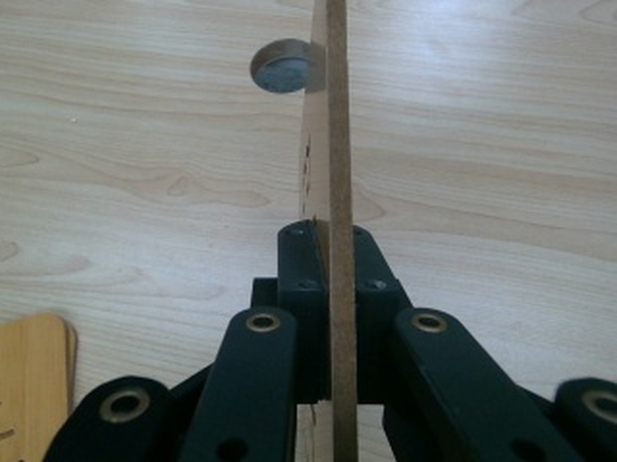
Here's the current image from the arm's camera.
In terms of depth, which comes first from the camera: the grey disc seen at (x=282, y=66) or point (x=35, y=241)?
A. the grey disc seen at (x=282, y=66)
B. point (x=35, y=241)
-> B
Give me the range from the camera to point (x=195, y=239).
A. 3.8 centimeters
B. 24.1 centimeters
C. 13.1 centimeters
D. 7.1 centimeters
-> B
Which of the two, point (x=508, y=347) or point (x=49, y=247), is further from the camera?
A. point (x=508, y=347)
B. point (x=49, y=247)
-> B
